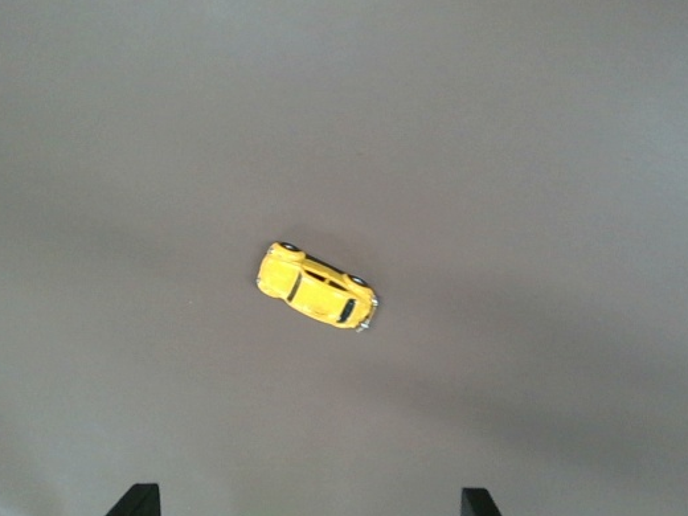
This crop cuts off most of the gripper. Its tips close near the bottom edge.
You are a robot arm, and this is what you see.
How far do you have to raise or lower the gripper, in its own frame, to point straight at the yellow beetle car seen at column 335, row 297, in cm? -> 4.0 centimetres up
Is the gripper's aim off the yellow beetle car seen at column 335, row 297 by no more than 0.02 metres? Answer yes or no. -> no
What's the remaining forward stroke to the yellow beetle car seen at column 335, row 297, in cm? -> approx. 28.2 centimetres
